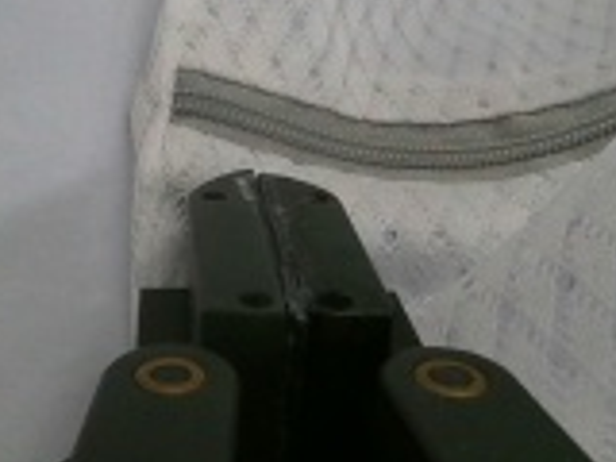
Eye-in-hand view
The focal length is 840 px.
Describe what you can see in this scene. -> A white mesh fabric item with a curved grey zipper lies on a plain, pale surface. A dark two-fingered gripper reaches in from the bottom of the view with its fingers together. The image is somewhat blurry and dimly lit.
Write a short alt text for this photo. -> A closed dark gripper is held over a white mesh fabric item with a curved grey zipper.
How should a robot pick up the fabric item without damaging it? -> Pinch a loose fold of the fabric gently and lift slowly, so the mesh doesn't snag or tear.
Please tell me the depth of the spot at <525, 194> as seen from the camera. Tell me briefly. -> Maybe 13.9 cm.
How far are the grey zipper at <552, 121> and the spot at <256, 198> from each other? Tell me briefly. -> Around 6.4 cm, point to point.
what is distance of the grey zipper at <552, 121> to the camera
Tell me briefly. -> Depth: 14.3 cm.
